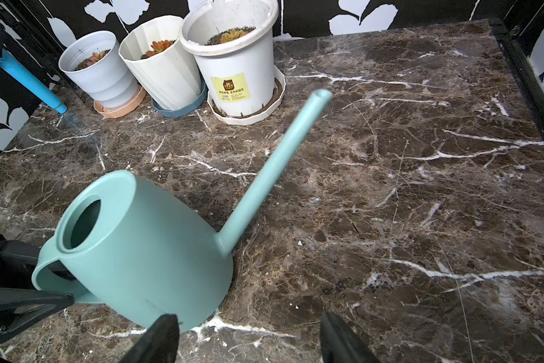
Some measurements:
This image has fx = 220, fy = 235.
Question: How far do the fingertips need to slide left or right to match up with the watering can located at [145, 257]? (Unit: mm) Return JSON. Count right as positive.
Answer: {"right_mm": -88}

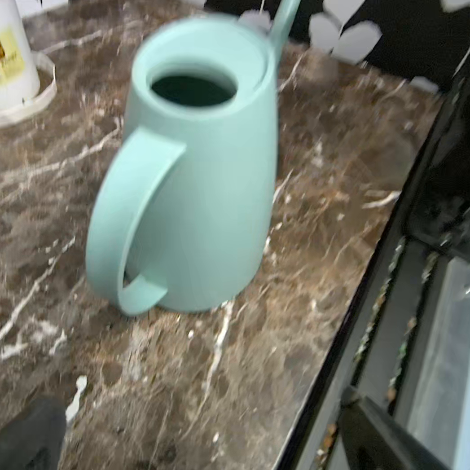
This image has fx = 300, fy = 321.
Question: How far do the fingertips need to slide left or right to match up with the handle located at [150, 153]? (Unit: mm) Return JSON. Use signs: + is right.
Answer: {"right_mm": -26}

